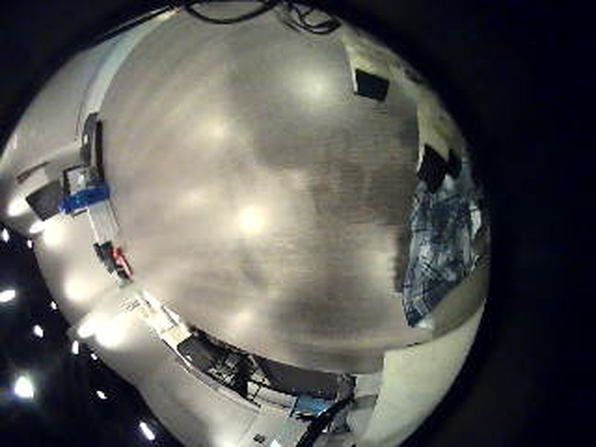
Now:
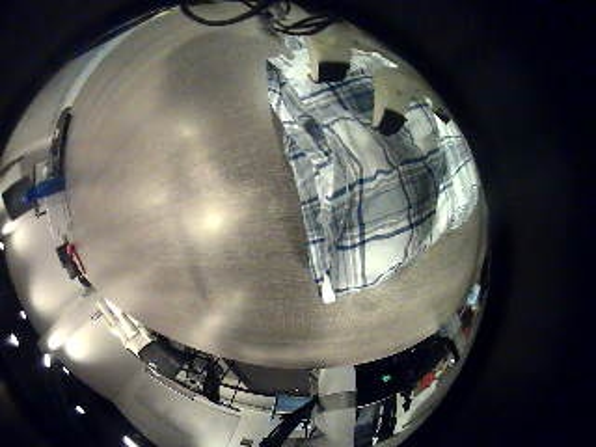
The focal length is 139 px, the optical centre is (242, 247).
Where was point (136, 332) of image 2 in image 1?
[174, 325]
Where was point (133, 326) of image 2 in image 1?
[170, 319]
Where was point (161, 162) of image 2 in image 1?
[277, 214]
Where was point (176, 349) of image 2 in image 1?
[212, 343]
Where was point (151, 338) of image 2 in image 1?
[190, 332]
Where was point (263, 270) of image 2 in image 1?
[354, 309]
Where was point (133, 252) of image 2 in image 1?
[218, 278]
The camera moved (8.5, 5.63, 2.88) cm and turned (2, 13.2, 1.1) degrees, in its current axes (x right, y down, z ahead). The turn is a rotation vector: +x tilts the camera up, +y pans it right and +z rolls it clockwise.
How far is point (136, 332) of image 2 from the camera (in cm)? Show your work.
Same point in image 1: (174, 325)
Lens distortion: too large to triangulate
Estimated depth ≈ 148.2 cm
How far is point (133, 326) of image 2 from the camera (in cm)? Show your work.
Same point in image 1: (170, 319)
Lens distortion: too large to triangulate
Estimated depth ≈ 147.8 cm
